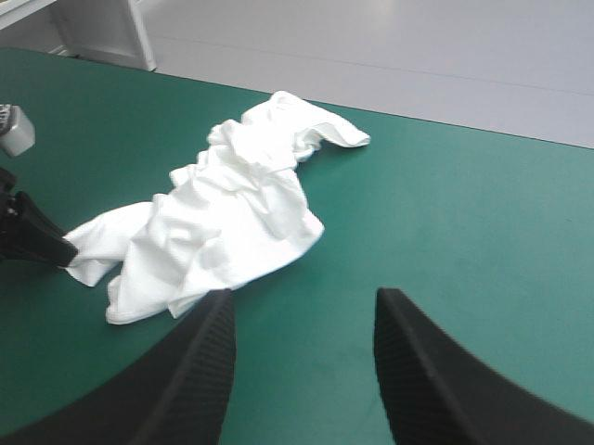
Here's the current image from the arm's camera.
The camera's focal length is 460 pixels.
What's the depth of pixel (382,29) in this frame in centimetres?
279.9 centimetres

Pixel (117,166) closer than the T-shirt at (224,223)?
No

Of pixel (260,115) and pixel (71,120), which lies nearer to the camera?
Pixel (260,115)

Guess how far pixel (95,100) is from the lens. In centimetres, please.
72.5 centimetres

